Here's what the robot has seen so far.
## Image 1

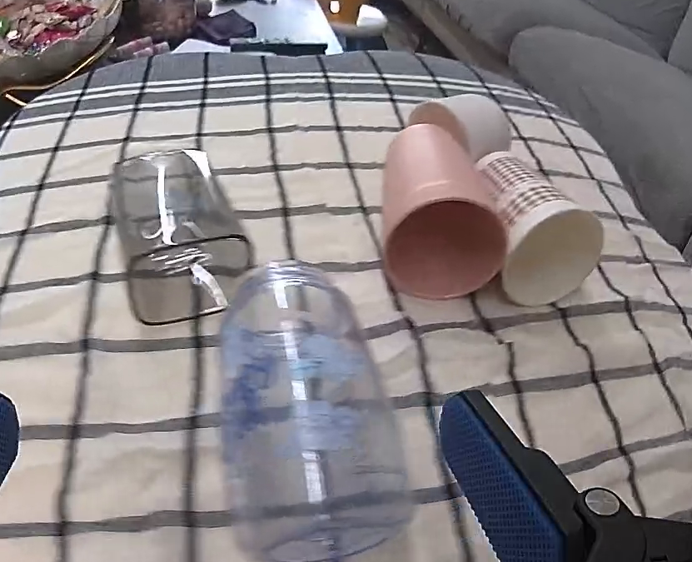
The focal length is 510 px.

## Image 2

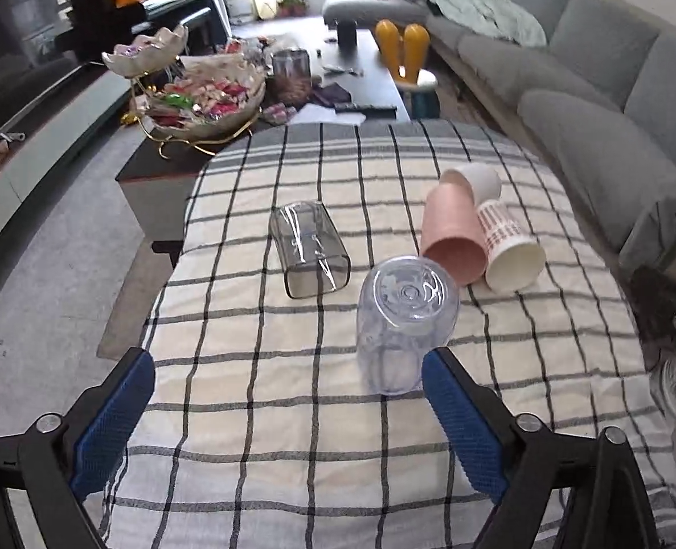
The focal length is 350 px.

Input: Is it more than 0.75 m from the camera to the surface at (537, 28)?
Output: yes
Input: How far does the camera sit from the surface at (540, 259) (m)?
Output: 0.334
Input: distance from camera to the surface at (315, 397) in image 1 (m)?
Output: 0.175
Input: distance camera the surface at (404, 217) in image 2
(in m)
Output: 0.440
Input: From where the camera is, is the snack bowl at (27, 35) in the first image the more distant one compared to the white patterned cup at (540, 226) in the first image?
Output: yes
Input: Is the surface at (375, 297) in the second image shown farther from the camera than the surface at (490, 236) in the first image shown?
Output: no
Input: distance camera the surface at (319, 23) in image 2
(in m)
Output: 3.119
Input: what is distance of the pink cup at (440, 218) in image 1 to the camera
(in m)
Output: 0.299
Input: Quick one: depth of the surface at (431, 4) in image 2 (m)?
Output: 1.791
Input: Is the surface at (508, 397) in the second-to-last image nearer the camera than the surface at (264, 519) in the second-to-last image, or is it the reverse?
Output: surface at (264, 519) in the second-to-last image
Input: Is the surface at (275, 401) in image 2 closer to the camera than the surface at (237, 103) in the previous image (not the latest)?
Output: yes
